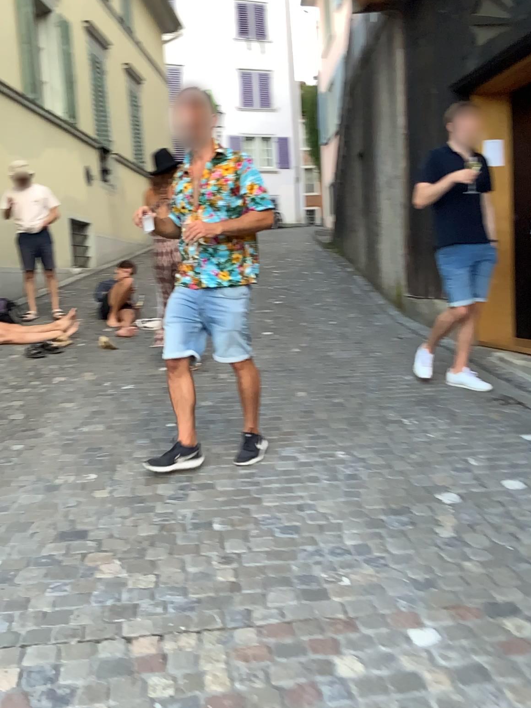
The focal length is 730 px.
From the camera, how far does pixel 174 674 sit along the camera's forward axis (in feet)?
6.76

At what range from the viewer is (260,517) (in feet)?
10.1

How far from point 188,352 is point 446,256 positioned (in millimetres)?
2153

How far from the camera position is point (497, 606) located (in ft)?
7.76

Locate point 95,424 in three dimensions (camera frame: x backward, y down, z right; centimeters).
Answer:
(-430, 42, -100)

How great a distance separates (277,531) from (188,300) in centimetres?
121

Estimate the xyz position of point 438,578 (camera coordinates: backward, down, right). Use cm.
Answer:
(-254, 78, 60)

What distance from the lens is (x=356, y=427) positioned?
13.7ft

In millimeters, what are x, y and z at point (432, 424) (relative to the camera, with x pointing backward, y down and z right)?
(-4208, 406, 959)

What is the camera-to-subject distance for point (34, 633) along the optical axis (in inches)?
89.1

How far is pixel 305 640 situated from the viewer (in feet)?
7.25

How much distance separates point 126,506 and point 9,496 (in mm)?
565

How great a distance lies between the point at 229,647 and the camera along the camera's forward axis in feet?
7.17

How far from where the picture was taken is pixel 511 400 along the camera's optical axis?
4652 mm

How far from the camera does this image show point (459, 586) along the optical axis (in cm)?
249

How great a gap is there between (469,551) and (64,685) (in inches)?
59.3

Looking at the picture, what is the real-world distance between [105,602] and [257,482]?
1.16 meters
